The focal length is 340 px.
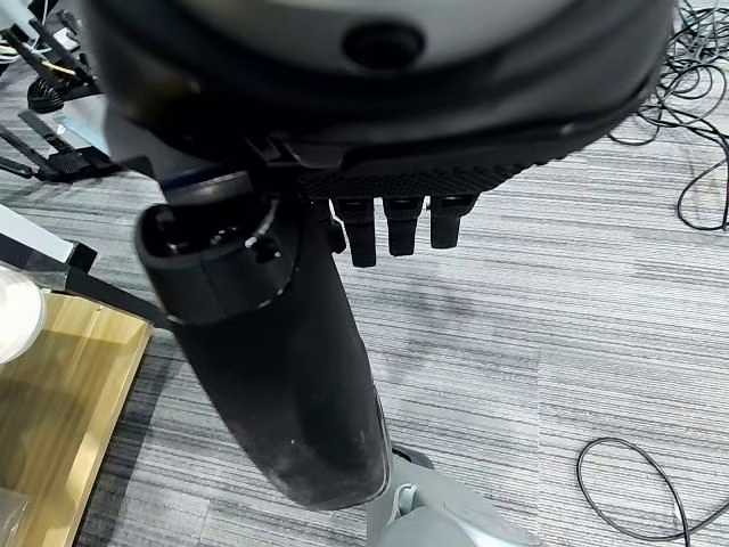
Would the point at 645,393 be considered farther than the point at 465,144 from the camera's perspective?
Yes

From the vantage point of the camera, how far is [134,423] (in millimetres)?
577

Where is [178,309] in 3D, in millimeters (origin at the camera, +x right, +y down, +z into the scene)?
(-37, 5, 68)

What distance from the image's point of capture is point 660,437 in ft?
1.578

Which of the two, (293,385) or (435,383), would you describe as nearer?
(293,385)

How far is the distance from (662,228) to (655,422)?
33.3 cm

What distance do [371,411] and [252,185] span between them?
0.266 feet

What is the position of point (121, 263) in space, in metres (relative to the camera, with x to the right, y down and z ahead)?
(-0.516, -0.041, 0.734)

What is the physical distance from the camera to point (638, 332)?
1.772 feet

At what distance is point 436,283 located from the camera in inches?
23.98

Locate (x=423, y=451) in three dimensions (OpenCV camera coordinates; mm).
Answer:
(88, 249, 508)

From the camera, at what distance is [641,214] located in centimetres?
61.6

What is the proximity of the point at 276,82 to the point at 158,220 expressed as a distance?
33mm

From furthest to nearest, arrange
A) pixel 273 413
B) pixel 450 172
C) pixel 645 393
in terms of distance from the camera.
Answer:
pixel 645 393 → pixel 273 413 → pixel 450 172

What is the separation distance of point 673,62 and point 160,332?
1198 mm

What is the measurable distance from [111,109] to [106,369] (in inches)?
24.11

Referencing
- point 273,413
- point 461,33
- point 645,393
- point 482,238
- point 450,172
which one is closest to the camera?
point 461,33

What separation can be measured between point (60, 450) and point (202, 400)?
0.189m

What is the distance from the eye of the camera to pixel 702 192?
2.038 ft

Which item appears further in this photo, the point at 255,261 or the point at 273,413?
the point at 273,413

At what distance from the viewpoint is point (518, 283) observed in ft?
1.949

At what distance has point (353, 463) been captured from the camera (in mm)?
107

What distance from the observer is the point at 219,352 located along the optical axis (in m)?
0.076
